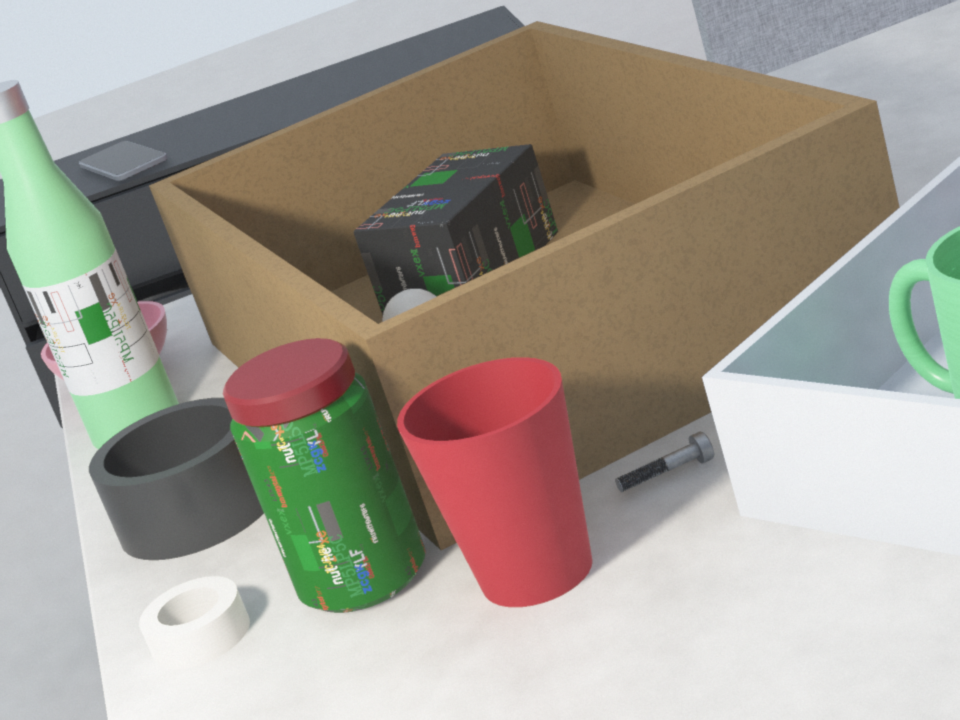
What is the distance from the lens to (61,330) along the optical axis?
3.652 feet

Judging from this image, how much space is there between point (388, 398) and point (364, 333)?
3.3 cm

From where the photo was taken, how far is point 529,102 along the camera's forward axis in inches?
51.19

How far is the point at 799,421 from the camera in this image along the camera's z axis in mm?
802

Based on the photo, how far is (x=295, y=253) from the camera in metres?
1.257

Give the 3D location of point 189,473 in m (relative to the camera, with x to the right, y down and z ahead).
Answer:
(-0.154, 0.060, 0.972)

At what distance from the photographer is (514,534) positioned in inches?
32.30

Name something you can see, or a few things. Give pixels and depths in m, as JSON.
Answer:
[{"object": "bottle", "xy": [76, 283], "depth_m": 1.100}]

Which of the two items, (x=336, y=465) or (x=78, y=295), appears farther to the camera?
(x=78, y=295)

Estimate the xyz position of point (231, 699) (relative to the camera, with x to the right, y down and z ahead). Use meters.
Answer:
(-0.115, 0.157, 0.847)

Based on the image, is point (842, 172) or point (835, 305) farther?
point (842, 172)

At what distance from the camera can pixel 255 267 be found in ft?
3.346

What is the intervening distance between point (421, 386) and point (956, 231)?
25.9cm

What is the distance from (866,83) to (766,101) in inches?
13.37

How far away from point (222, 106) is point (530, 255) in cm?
151.4

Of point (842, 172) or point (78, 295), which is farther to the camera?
point (78, 295)

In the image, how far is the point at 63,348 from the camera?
1.120 metres

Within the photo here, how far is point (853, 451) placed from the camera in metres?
0.789
